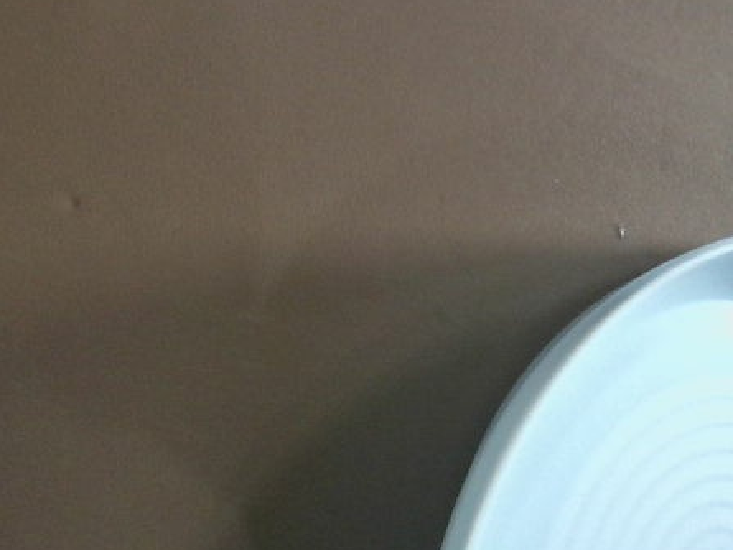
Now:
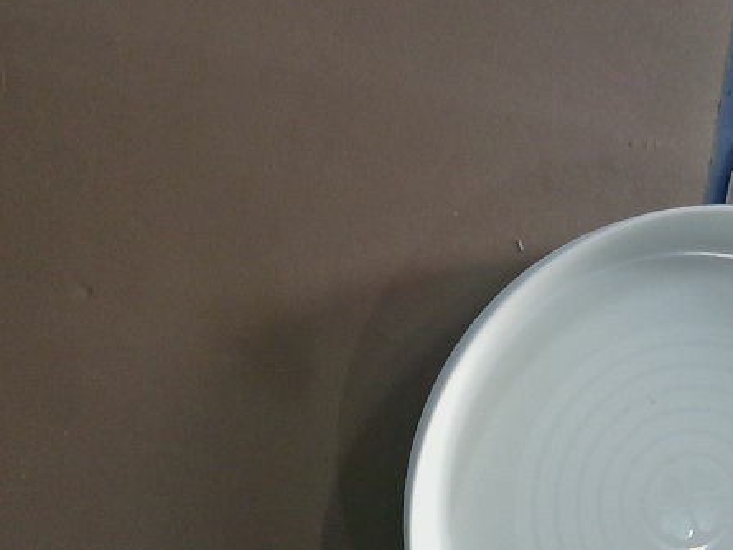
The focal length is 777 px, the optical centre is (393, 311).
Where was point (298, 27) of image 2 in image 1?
out of view
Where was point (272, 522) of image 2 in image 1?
[274, 525]
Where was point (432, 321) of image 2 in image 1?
[505, 307]
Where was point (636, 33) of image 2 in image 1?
out of view
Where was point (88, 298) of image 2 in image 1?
[76, 209]
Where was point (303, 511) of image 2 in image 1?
[314, 515]
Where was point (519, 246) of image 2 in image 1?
[620, 232]
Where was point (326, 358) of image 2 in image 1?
[374, 333]
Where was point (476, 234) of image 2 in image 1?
[576, 209]
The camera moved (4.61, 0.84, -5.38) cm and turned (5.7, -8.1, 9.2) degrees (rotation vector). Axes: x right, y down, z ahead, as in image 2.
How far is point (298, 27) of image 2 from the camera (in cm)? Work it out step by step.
Same point in image 1: out of view, so can't triangulate
Estimated depth: about 24.3 cm
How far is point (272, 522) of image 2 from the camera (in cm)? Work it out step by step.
Same point in image 1: (274, 525)
Lens distortion: small
With the camera's turn undone = (274, 525) rotated by (-5.7, 8.1, -9.2) degrees = (425, 616)
Shift in x = 425 - 272 = 153 px
Pixels from centre = 425 - 393 = 32 px
Depth = (focal length * move right - pixels from centre * move ahead) / shift = (777 * 4.61 - 32 * (-5.38)) / 153 = (3581.97 - (-172.16)) / 153 = 3754.13 / 153 = 24.5 cm
